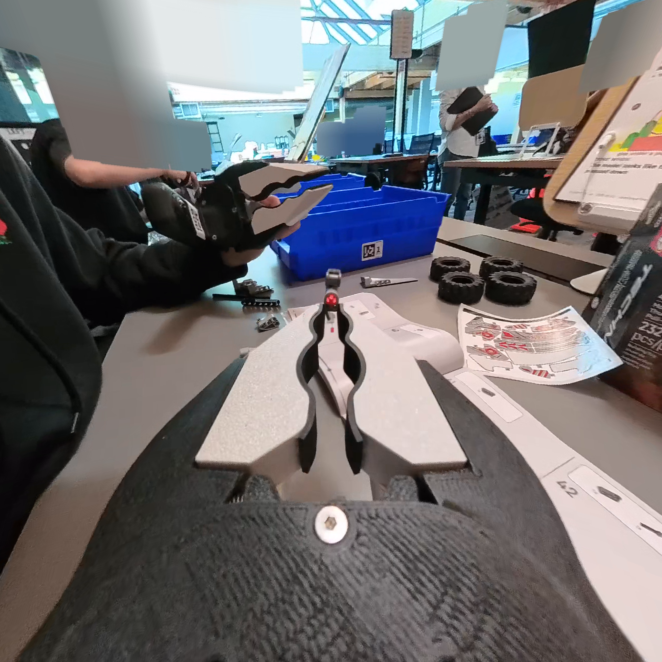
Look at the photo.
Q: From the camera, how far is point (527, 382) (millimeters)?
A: 239
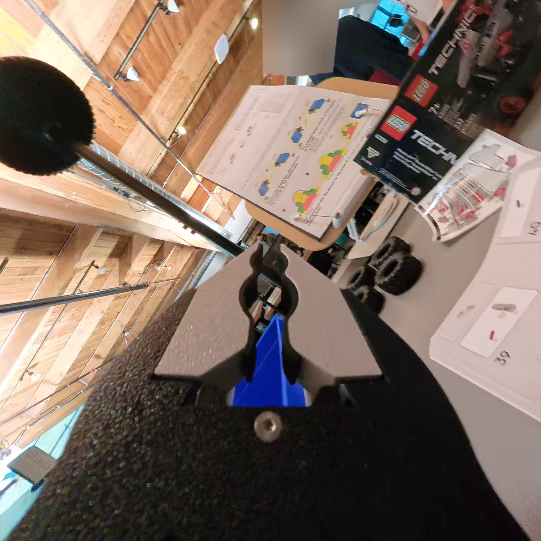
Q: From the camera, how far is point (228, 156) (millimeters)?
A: 582
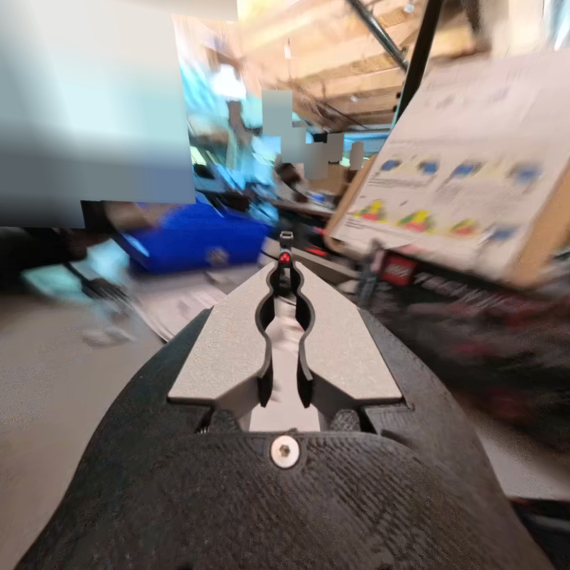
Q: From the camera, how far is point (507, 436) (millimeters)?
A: 237
